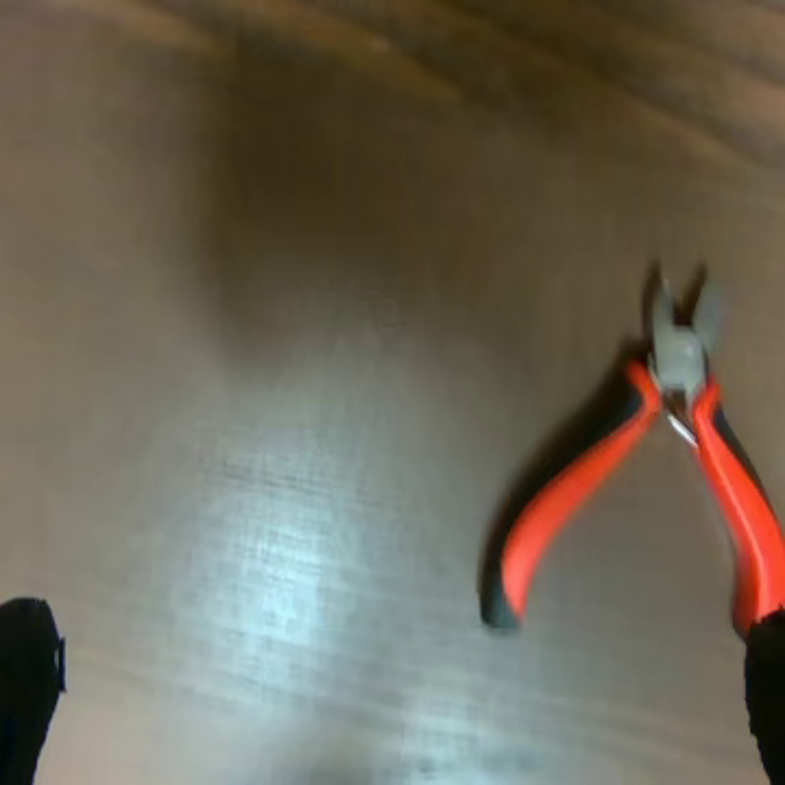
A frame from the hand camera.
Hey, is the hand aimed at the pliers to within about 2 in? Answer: No.
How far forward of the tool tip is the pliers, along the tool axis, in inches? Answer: 3.9 in.
